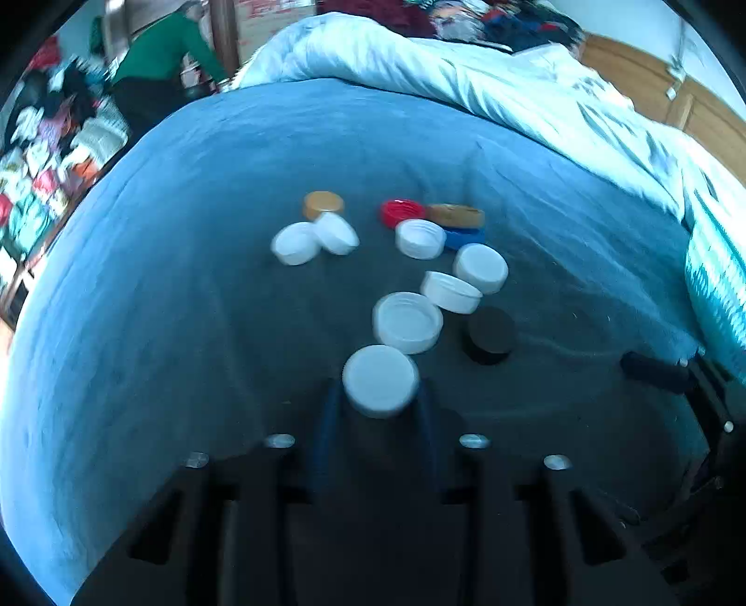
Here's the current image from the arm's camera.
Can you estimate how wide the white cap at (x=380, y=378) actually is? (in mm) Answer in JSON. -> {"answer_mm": 32}
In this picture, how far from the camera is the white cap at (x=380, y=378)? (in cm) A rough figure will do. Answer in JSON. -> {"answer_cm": 12}
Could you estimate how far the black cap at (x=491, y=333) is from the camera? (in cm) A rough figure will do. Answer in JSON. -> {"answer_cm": 14}
